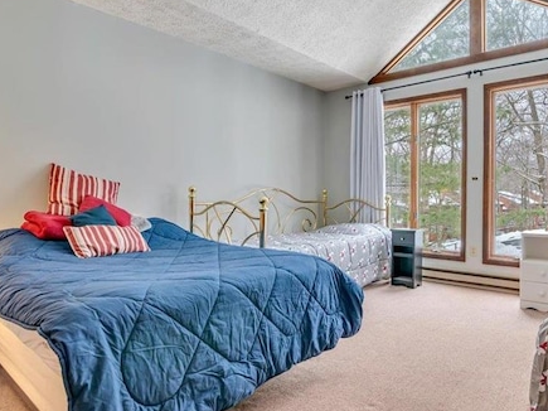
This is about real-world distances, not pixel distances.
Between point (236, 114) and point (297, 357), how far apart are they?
115 inches

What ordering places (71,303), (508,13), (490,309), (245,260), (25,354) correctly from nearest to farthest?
(71,303), (25,354), (245,260), (490,309), (508,13)

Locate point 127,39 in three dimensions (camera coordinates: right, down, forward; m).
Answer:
(-1.18, -1.37, 3.41)

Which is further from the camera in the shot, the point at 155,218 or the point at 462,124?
the point at 462,124

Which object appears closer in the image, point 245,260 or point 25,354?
point 25,354

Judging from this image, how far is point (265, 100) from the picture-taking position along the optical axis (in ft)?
14.7

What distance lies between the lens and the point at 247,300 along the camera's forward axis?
172 cm

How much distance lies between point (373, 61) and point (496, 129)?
158 cm

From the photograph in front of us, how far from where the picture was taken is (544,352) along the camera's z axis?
5.16ft

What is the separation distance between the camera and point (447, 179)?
13.8 feet

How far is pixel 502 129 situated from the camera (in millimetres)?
3805

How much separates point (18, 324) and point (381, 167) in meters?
3.84

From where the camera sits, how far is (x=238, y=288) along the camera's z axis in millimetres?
1723

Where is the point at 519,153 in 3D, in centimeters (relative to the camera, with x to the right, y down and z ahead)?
(247, -53, 369)

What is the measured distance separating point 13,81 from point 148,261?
170cm

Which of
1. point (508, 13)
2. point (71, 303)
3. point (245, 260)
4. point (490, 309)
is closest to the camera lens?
point (71, 303)

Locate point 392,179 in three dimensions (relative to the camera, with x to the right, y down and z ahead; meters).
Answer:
(1.47, -0.32, 4.75)

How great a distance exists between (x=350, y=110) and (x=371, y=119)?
455 millimetres

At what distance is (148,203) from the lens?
3.58 m

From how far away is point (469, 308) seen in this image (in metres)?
3.20

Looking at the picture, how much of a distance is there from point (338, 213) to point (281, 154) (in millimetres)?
1109

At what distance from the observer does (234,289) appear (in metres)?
1.71

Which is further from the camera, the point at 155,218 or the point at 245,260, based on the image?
the point at 155,218
